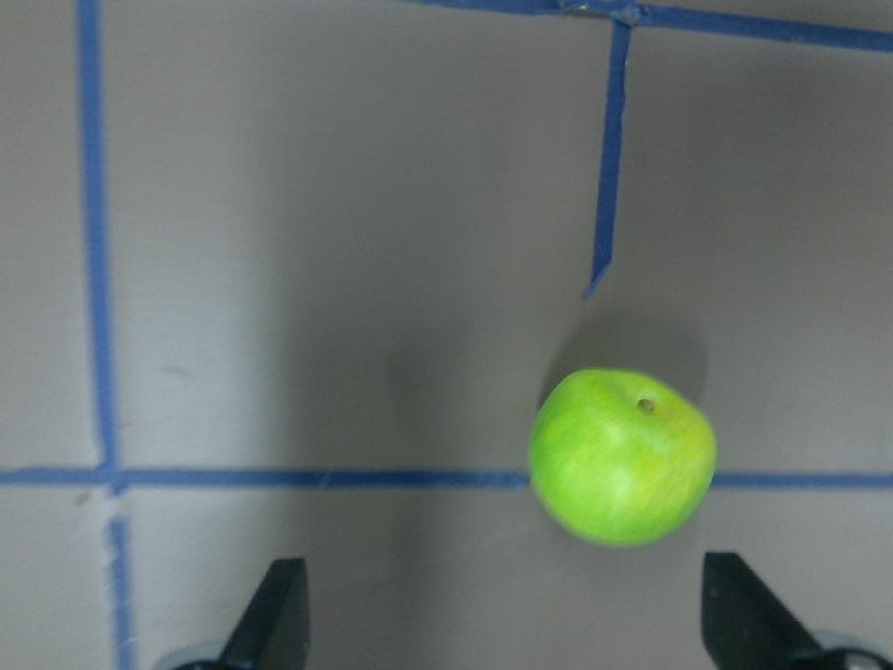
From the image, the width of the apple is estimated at 3 inches.
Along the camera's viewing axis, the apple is 11 inches out.
